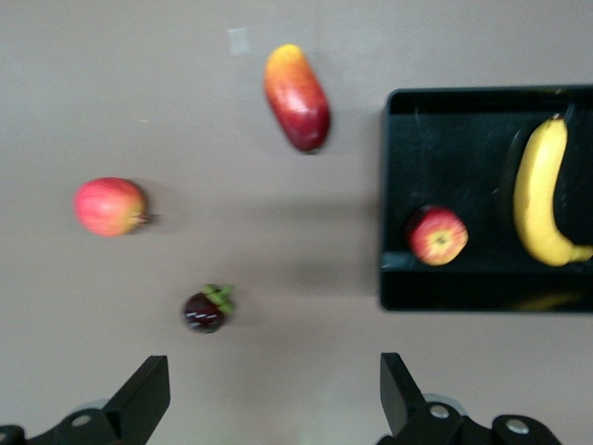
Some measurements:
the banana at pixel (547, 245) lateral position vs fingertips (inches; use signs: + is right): 12.5
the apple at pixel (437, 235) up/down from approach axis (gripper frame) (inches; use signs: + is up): 1.1
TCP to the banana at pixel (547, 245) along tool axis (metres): 0.280
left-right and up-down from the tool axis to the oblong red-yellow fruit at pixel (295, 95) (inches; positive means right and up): 0.2, 7.4
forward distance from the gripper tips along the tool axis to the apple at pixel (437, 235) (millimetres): 258
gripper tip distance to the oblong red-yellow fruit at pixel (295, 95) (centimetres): 31.3
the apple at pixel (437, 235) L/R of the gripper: right
